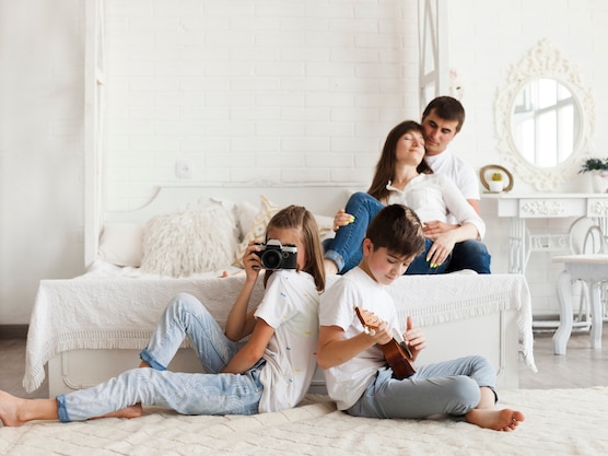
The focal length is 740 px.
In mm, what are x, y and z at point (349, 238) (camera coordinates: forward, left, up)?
(2571, -158, -38)

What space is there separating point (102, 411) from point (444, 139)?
1.84 m

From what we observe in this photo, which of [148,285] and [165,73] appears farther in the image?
[165,73]

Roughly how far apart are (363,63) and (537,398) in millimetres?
2233

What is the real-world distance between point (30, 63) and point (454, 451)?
10.2 ft

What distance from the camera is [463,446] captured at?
6.18ft

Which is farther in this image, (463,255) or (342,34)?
(342,34)

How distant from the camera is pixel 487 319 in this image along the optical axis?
2.51 meters

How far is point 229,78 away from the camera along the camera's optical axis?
4009 mm

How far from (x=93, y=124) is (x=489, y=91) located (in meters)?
2.22

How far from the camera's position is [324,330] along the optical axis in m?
2.11

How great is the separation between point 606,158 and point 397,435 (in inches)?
115

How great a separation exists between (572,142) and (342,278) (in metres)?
2.70

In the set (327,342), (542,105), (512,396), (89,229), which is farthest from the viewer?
(542,105)

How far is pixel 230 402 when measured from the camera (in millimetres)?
2151

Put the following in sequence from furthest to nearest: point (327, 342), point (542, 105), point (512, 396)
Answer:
point (542, 105)
point (512, 396)
point (327, 342)

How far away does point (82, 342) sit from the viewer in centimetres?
240

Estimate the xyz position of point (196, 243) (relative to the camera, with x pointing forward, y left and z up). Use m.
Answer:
(3.50, 0.51, -0.07)

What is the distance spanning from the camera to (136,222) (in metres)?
3.88

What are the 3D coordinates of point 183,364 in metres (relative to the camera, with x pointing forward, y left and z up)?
(2.41, 0.40, -0.45)

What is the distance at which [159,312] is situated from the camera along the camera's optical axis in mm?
2439

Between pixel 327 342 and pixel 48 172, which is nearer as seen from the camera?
pixel 327 342

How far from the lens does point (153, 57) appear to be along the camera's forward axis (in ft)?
13.1
